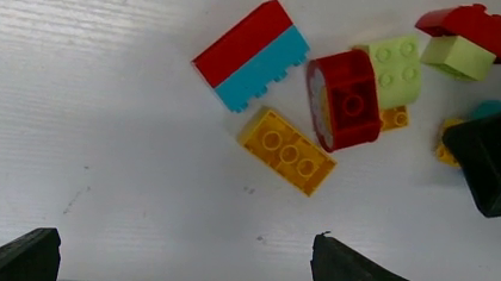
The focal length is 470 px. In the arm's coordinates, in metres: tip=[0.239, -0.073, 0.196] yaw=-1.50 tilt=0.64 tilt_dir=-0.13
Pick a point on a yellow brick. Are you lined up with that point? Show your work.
Yellow brick: at (268, 137)
Spot straight below the gripper: (155, 144)
Offset right in the picture ≈ 0.077 m
Offset up in the picture ≈ 0.008 m
Picture right, in the arm's axes = (cos(yaw), sin(yaw)) = (cos(-1.50), sin(-1.50)) = (0.071, -0.997)
Picture up, in the arm's axes = (-sin(yaw), cos(yaw)) = (0.997, 0.071)
Move = offset right * picture right + offset up * picture up = 0.077 * (0.071, -0.997) + 0.008 * (0.997, 0.071) = (0.013, -0.076) m
Target = tip + move = (0.239, -0.073) + (0.013, -0.076) = (0.252, -0.149) m
Distance to move = sqrt(0.013^2 + (-0.076)^2) = 0.077 m
Lined up (within 0.02 m)? 0.077 >= 0.02, so no
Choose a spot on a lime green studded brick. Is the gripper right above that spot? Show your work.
Lime green studded brick: at (455, 55)
Spot straight below the gripper: (155, 144)
Offset right in the picture ≈ 0.194 m
Offset up in the picture ≈ 0.063 m
Picture right, in the arm's axes = (cos(yaw), sin(yaw)) = (cos(-1.50), sin(-1.50)) = (0.071, -0.997)
Picture up, in the arm's axes = (-sin(yaw), cos(yaw)) = (0.997, 0.071)
Move = offset right * picture right + offset up * picture up = 0.194 * (0.071, -0.997) + 0.063 * (0.997, 0.071) = (0.077, -0.189) m
Target = tip + move = (0.239, -0.073) + (0.077, -0.189) = (0.316, -0.262) m
Distance to move = sqrt(0.077^2 + (-0.189)^2) = 0.204 m
Lined up (within 0.02 m)? 0.204 >= 0.02, so no
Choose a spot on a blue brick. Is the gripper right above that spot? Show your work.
Blue brick: at (288, 49)
Spot straight below the gripper: (155, 144)
Offset right in the picture ≈ 0.081 m
Offset up in the picture ≈ 0.065 m
Picture right, in the arm's axes = (cos(yaw), sin(yaw)) = (cos(-1.50), sin(-1.50)) = (0.071, -0.997)
Picture up, in the arm's axes = (-sin(yaw), cos(yaw)) = (0.997, 0.071)
Move = offset right * picture right + offset up * picture up = 0.081 * (0.071, -0.997) + 0.065 * (0.997, 0.071) = (0.071, -0.076) m
Target = tip + move = (0.239, -0.073) + (0.071, -0.076) = (0.310, -0.149) m
Distance to move = sqrt(0.071^2 + (-0.076)^2) = 0.104 m
Lined up (within 0.02 m)? 0.104 >= 0.02, so no
